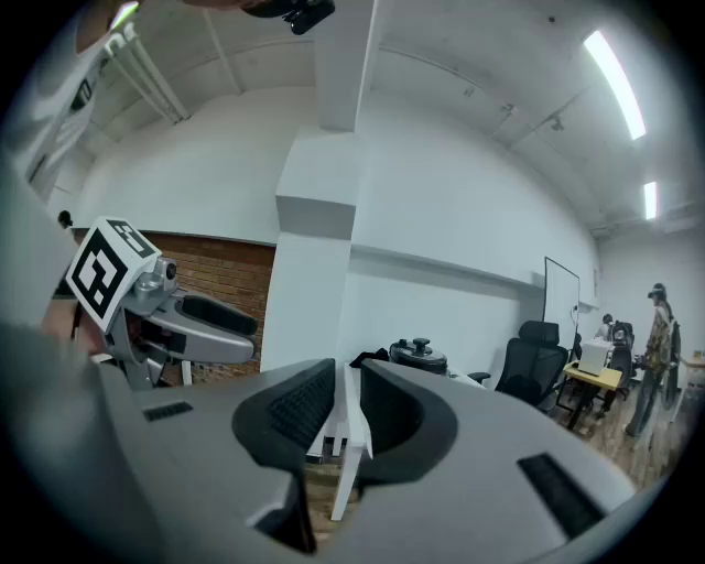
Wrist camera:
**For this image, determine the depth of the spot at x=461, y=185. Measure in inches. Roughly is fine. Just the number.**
41

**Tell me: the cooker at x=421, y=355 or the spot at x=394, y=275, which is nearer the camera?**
cooker at x=421, y=355

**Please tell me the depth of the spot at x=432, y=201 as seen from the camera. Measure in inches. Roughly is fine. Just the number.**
39

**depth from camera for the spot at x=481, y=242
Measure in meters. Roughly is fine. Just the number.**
1.03

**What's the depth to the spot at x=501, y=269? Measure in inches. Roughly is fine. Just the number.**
41

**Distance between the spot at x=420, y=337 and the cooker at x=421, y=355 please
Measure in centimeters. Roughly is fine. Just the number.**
53

